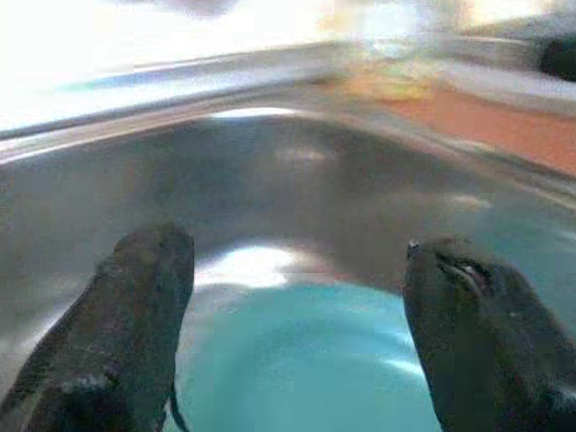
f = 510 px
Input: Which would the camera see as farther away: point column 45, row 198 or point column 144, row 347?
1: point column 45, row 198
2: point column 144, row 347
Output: 1
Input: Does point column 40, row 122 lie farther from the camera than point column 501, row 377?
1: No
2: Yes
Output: 2
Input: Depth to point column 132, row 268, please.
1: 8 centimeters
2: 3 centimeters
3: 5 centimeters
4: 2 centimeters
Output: 1
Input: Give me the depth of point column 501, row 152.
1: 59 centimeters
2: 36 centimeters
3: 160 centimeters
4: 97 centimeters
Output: 2
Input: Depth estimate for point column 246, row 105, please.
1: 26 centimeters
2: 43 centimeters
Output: 2
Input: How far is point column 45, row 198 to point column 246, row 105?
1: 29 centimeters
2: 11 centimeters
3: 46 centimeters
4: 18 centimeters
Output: 4
